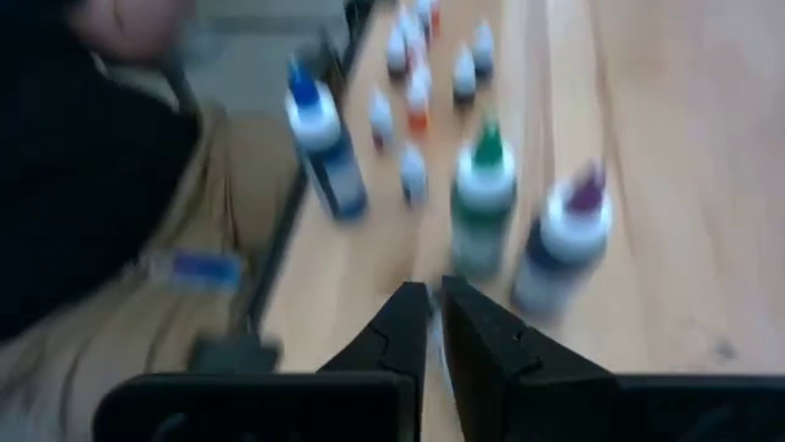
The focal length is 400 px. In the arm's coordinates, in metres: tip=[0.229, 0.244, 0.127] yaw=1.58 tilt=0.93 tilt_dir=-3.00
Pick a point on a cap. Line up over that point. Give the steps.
Cap: pixel (584, 203)
Where the gripper would land: (455, 385)
Offset right in the image ≈ 0.060 m
Offset up in the image ≈ 0.051 m
Image right, in the arm's axes = (cos(yaw), sin(yaw)) = (cos(1.58), sin(1.58)) = (-0.009, 1.000)
Image up, in the arm's axes = (-sin(yaw), cos(yaw)) = (-1.000, -0.009)
Move = offset right × image right + offset up × image up = 0.060 × (-0.009, 1.000) + 0.051 × (-1.000, -0.009) = (-0.052, 0.060) m
New position = tip + move = (0.229, 0.244) + (-0.052, 0.060) = (0.177, 0.304) m
Distance to move = √((-0.052)² + 0.060²) = 0.079 m
Lined up before moving (within 0.02 m)? 0.079 ≥ 0.02, so no
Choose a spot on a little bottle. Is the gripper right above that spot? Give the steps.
Little bottle: pixel (383, 124)
Where the gripper would land: (455, 385)
Offset right in the image ≈ -0.040 m
Offset up in the image ≈ 0.185 m
Image right, in the arm's axes = (cos(yaw), sin(yaw)) = (cos(1.58), sin(1.58)) = (-0.009, 1.000)
Image up, in the arm's axes = (-sin(yaw), cos(yaw)) = (-1.000, -0.009)
Move = offset right × image right + offset up × image up = -0.040 × (-0.009, 1.000) + 0.185 × (-1.000, -0.009) = (-0.185, -0.042) m
New position = tip + move = (0.229, 0.244) + (-0.185, -0.042) = (0.044, 0.202) m
Distance to move = √((-0.185)² + (-0.042)²) = 0.190 m
Lined up (within 0.02 m)? 0.190 ≥ 0.02, so no
